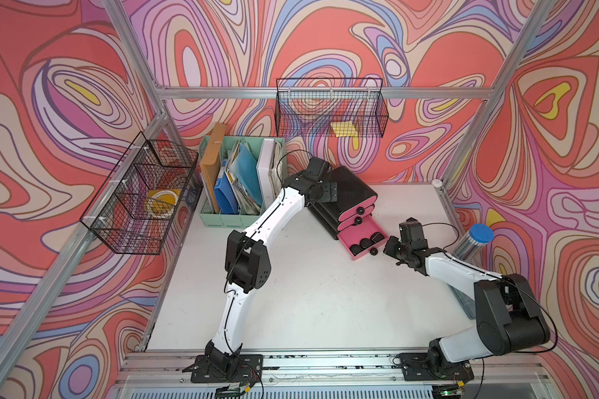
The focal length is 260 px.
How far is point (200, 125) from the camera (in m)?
1.019
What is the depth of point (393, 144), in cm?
110.7
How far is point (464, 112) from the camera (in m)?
0.987
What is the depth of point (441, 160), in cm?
117.1
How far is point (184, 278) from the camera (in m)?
0.939
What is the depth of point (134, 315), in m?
0.822
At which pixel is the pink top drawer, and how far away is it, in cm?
(360, 209), 92.9 cm
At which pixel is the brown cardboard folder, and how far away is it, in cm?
(211, 167), 82.3 cm
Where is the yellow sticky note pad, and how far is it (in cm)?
(345, 128), 93.0 cm
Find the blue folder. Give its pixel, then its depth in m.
(226, 198), 0.949 m
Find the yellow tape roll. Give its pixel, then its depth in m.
(160, 203), 0.711 m
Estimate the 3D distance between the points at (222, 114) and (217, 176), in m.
0.251
